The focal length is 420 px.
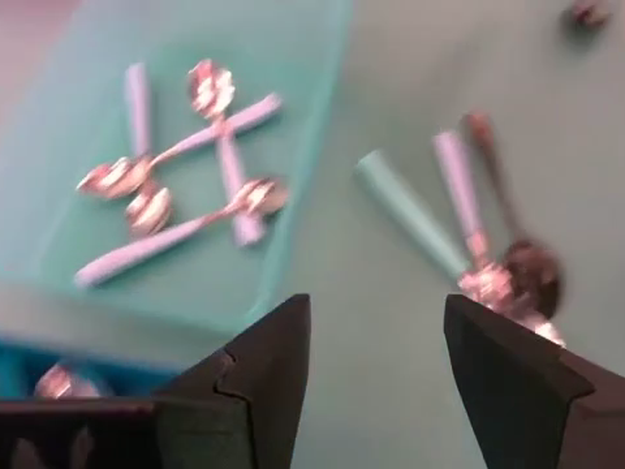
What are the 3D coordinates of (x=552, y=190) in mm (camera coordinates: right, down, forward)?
(179, -33, 302)

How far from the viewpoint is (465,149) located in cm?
32.1

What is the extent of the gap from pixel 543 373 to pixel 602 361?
0.25 m

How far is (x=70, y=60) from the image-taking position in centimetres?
37.6

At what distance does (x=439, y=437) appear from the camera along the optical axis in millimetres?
241

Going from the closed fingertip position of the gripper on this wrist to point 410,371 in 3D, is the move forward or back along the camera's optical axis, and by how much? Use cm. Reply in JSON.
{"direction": "forward", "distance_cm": 14.8}

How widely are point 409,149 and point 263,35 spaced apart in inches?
6.70

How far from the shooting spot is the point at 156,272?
0.956 ft

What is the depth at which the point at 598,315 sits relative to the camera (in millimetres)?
264

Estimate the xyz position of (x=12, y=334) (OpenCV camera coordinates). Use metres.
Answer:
(-0.191, 0.064, 0.280)

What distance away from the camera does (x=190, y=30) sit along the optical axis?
0.38 meters

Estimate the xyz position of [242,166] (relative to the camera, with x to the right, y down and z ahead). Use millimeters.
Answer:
(-52, -51, 322)

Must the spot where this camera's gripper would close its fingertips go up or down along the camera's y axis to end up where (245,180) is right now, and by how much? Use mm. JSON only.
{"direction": "up", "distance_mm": 60}

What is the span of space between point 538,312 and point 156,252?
0.831 feet

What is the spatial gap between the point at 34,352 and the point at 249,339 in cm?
21.9

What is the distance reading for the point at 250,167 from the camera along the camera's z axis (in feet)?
1.06

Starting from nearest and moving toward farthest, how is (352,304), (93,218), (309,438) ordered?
(309,438) → (352,304) → (93,218)

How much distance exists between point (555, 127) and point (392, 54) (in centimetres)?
14.8

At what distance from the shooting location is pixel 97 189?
307 mm

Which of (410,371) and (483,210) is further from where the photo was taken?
(483,210)

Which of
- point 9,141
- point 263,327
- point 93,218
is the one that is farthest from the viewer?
point 9,141

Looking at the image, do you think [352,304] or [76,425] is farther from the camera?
[352,304]

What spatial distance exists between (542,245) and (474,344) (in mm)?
238

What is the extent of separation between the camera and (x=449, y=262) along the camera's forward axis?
10.98 inches

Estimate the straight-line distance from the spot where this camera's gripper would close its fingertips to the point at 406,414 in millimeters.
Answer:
169

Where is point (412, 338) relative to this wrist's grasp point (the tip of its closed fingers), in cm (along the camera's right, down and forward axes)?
(4.6, 4.6, 15.7)

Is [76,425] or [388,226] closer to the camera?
[76,425]
